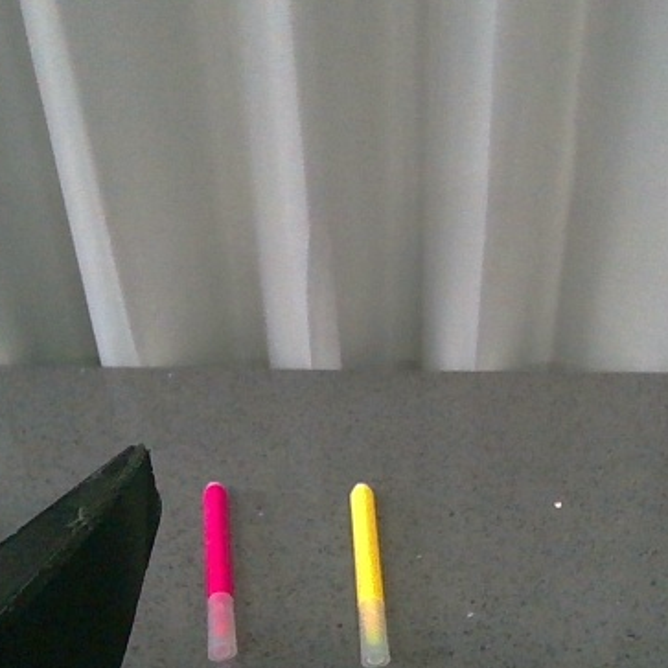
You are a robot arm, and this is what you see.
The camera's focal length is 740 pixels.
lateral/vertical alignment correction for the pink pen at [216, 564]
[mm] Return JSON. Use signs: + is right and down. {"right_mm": -111, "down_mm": 288}
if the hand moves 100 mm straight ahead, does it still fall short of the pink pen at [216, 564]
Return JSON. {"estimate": true}
